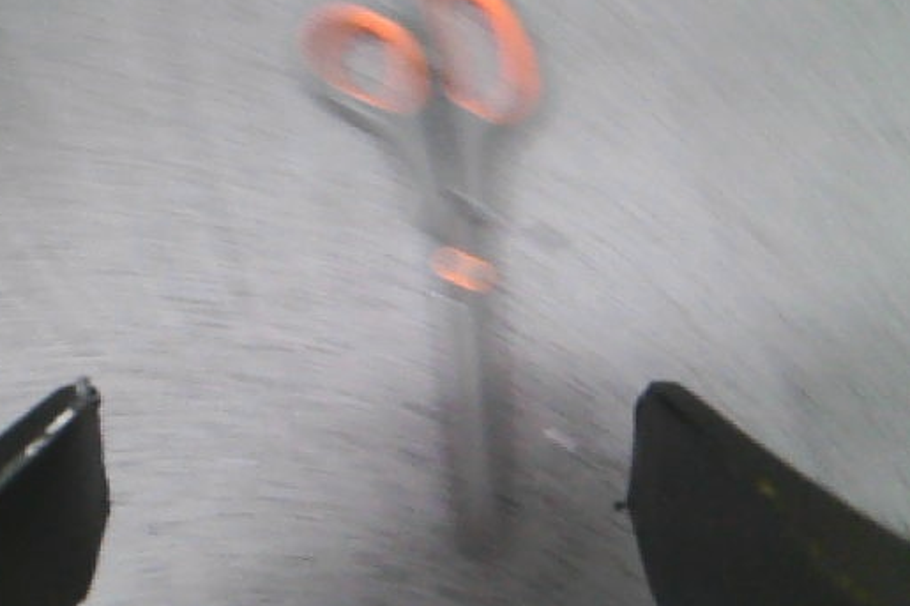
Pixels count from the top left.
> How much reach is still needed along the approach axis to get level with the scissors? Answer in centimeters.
16.5 cm
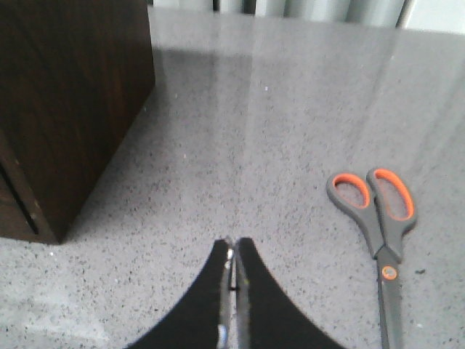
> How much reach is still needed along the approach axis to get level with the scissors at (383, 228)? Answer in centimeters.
16.8 cm
